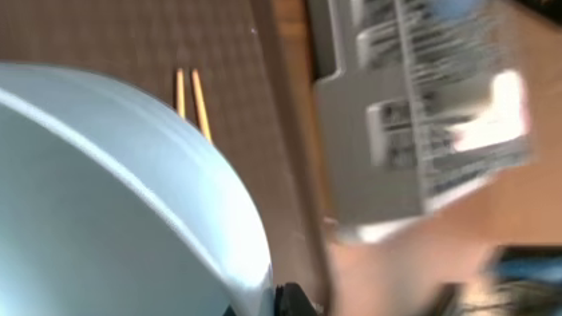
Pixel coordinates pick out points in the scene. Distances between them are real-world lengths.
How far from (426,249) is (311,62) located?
0.339m

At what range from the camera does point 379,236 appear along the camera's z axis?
1.416 feet

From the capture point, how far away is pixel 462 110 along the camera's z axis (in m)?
0.593

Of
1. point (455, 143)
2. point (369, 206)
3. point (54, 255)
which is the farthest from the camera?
point (455, 143)

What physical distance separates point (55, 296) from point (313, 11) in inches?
15.12

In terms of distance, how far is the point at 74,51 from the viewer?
0.824 feet

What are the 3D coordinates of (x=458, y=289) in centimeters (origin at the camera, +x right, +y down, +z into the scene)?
(28.7, 21.4, 71.7)

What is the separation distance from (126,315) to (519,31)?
0.918 meters

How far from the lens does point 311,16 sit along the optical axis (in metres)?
0.454

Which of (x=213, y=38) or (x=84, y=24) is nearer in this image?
(x=84, y=24)

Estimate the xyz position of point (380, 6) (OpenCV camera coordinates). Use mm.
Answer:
(91, -140, 400)

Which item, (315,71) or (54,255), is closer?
(54,255)

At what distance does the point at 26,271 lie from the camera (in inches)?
5.03

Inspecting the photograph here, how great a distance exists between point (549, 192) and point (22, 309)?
972 millimetres

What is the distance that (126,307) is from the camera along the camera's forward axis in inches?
5.29

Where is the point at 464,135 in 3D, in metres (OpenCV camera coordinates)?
(0.278, -0.034, 0.667)

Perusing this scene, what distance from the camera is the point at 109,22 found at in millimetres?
271

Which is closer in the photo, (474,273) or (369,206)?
(369,206)

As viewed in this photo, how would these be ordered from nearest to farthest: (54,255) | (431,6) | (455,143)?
(54,255), (431,6), (455,143)

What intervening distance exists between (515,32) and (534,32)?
0.104 ft

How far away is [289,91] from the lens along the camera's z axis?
399 millimetres

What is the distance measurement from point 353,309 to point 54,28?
1.247 ft

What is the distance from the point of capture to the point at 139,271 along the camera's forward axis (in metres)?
0.131
